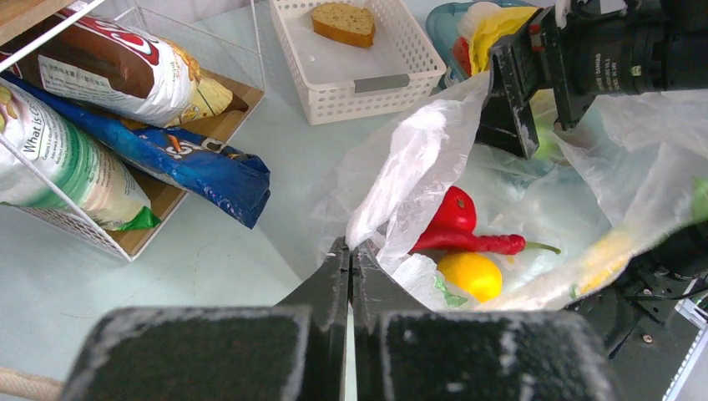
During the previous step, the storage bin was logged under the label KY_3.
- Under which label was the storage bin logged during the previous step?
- The storage bin was logged under the label KY_3.
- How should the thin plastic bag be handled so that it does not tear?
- Grip it gently and lift slowly.
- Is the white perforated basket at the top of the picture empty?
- No, it is not.
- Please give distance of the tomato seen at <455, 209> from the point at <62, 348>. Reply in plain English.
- The 3D distance between the tomato seen at <455, 209> and the point at <62, 348> comes to 42.7cm.
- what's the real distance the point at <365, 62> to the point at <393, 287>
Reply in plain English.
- The distance of the point at <365, 62> from the point at <393, 287> is about 58.9cm.
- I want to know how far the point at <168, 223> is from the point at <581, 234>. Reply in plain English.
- The 3D distance between the point at <168, 223> and the point at <581, 234> comes to 53.6cm.
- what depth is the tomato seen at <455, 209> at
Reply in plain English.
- The scene depth at the tomato seen at <455, 209> is 41.2cm.
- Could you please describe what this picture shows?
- A robotic gripper holds a translucent plastic bag with red and yellow produce beside it, near a rack of packaged snacks and a white basket, while other robotic equipment is visible on the right.
